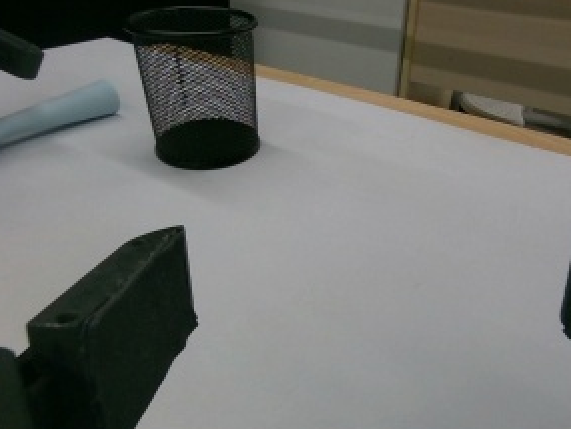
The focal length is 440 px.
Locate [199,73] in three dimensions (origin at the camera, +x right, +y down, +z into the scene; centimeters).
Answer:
(-5.6, -9.3, 29.7)

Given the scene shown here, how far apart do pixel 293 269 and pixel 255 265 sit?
0.02 meters

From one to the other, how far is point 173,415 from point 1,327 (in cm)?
9.9

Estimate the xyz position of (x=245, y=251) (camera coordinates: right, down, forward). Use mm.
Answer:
(-22, 21, 254)

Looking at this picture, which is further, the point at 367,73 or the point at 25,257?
the point at 367,73

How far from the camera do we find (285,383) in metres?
0.18

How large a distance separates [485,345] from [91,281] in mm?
177

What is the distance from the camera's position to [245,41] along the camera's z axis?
0.991ft

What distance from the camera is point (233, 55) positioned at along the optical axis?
299 millimetres

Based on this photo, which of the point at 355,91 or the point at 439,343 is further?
the point at 355,91

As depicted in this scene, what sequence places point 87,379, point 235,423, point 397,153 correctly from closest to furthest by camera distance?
point 87,379 < point 235,423 < point 397,153

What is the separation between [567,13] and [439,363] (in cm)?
129.3

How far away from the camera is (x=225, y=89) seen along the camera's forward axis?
12.15 inches

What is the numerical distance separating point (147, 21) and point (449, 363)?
0.995 ft

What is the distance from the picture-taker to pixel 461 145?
368mm

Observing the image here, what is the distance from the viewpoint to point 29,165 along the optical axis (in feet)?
1.13

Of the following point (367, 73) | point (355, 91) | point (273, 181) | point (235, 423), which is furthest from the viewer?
point (367, 73)

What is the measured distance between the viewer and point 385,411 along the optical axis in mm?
168

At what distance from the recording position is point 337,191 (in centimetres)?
30.8

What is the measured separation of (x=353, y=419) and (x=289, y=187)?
0.18 meters

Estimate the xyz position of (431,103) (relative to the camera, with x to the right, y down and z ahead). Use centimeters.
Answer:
(59.3, -45.1, 170.7)

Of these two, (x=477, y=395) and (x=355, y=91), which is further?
(x=355, y=91)

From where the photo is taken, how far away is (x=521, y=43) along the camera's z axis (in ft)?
3.93
